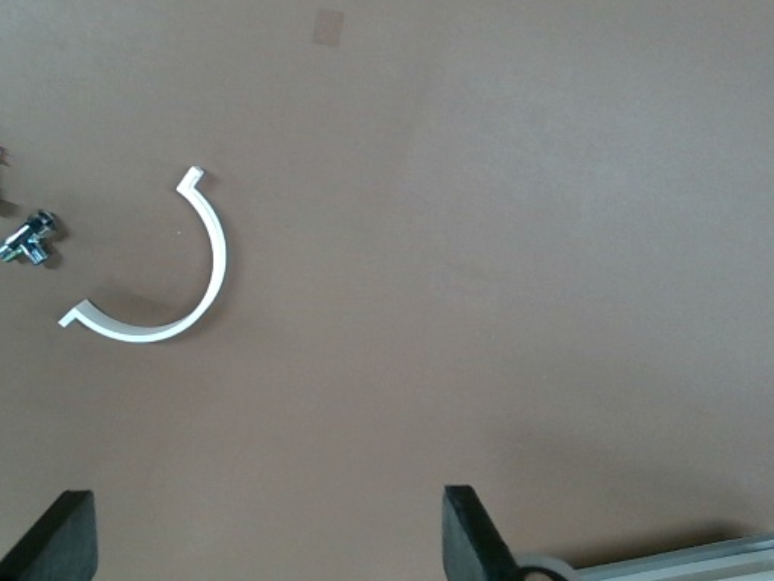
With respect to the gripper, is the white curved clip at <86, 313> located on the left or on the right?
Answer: Left
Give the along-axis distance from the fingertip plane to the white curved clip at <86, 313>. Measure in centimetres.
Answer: 38.8cm
